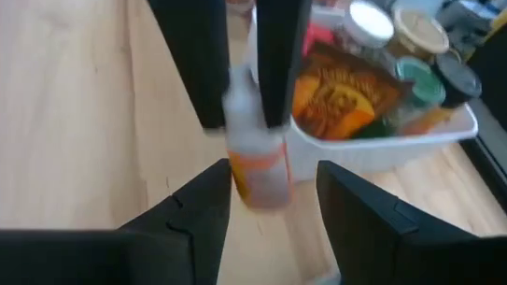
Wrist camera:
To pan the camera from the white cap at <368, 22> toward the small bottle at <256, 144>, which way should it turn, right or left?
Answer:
left
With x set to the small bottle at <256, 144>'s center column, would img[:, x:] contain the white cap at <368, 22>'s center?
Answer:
yes
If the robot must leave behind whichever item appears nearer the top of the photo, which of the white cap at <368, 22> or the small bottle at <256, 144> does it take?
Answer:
the small bottle
